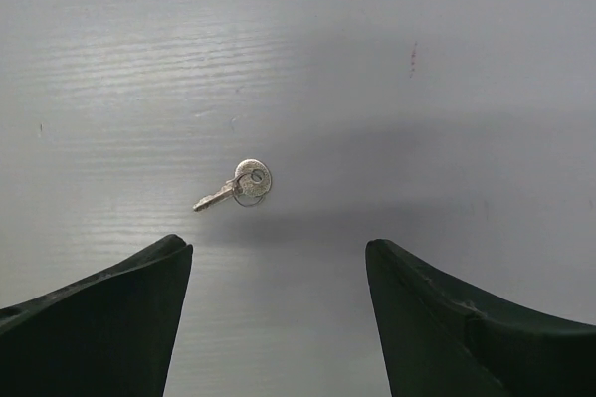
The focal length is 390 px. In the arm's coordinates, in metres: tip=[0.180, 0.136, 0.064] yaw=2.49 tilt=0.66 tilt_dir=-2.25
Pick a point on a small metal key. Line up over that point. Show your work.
Small metal key: pixel (252, 179)
Spot straight below the gripper: (276, 210)
Offset right in the picture ~ -0.013 m
Offset up in the picture ~ 0.017 m
Picture right, in the arm's axes = (cos(yaw), sin(yaw)) = (cos(2.49), sin(2.49)) = (-0.795, 0.606)
Picture up, in the arm's axes = (-sin(yaw), cos(yaw)) = (-0.606, -0.795)
Move = offset right * picture right + offset up * picture up = -0.013 * (-0.795, 0.606) + 0.017 * (-0.606, -0.795) = (0.000, -0.021) m
Target = tip + move = (0.180, 0.136) + (0.000, -0.021) = (0.180, 0.115) m
Distance to move = sqrt(0.000**2 + (-0.021)**2) = 0.021 m
Lined up already (within 0.02 m)? 0.021 >= 0.02, so no
